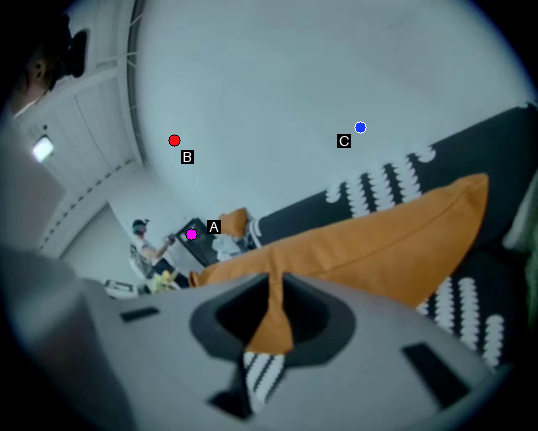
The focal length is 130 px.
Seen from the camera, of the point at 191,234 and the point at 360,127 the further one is the point at 191,234.
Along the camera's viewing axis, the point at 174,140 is 30.9 in out.
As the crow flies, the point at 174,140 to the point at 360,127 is 47.1 in.
